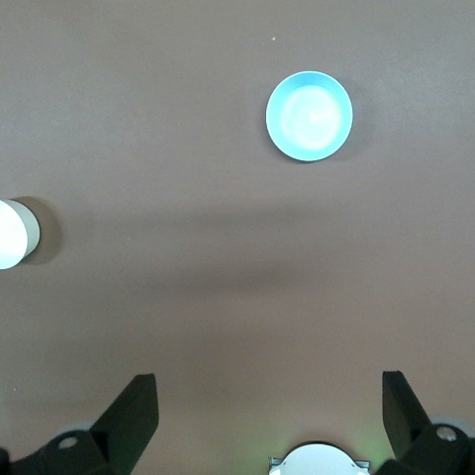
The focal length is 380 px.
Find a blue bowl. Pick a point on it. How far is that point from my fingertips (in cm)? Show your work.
Where the fingertips would meet: pixel (270, 378), depth ≈ 16.4 cm
Blue bowl: pixel (309, 108), depth ≈ 56.2 cm
Ahead = object depth − fingertip depth = 56.2 − 16.4 = 39.8 cm
Right of the fingertips ≈ 3.1 cm
Down from the fingertips ≈ -25.2 cm
Total distance = √(ahead² + right² + down²) = √(39.8² + 3.1² + (-25.2)²) = 47.2 cm
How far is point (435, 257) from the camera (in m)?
0.597
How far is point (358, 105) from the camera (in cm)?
55.8
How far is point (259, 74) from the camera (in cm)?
56.1
